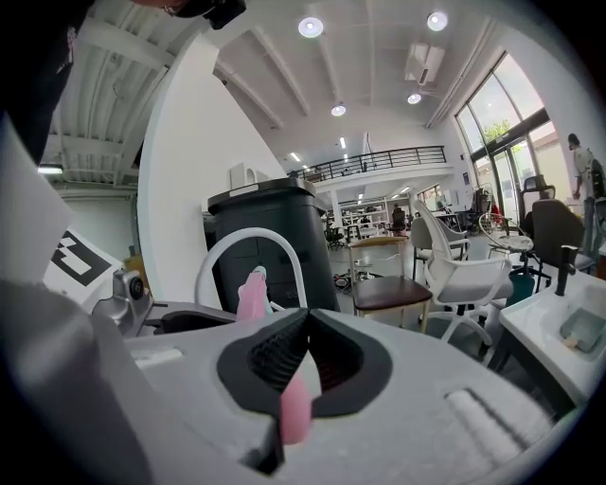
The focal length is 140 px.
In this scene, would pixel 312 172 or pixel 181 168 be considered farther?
pixel 312 172

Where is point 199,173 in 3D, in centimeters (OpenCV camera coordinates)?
(-51.0, -31.1, 55.9)

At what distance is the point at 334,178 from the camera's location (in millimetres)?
5502

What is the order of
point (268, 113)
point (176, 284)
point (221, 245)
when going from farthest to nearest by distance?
point (268, 113) → point (176, 284) → point (221, 245)

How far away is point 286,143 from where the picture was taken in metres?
5.534

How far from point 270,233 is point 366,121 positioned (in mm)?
6644

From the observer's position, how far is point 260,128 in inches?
195.69

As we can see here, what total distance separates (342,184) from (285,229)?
554.1 cm

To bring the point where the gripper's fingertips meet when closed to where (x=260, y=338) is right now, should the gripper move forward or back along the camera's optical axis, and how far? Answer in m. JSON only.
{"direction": "back", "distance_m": 0.048}

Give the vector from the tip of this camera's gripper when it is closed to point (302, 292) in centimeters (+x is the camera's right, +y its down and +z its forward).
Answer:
(0.0, 6.7, 20.2)

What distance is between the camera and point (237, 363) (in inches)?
1.61

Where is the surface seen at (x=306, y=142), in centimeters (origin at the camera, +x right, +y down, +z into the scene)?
(2.3, -412.8, 546.9)

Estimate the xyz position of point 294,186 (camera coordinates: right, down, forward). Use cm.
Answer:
(-4.7, -20.9, 54.7)

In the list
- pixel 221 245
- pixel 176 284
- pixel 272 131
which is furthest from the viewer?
pixel 272 131

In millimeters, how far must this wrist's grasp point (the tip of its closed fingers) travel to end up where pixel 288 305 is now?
556

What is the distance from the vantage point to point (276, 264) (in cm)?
59.4

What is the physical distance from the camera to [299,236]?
0.592m

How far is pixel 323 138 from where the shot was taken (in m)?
5.281

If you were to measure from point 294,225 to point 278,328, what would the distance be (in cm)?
52.9

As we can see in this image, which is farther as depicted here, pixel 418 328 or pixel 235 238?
pixel 418 328

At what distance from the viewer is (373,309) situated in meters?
0.589

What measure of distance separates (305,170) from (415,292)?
6516 millimetres

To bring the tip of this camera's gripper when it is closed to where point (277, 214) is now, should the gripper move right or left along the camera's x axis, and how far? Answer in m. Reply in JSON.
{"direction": "left", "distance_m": 0.109}

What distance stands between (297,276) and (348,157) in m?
6.467

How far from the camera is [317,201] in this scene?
2.191ft

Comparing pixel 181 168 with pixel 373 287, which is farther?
pixel 373 287

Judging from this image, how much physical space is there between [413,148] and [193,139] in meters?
6.748
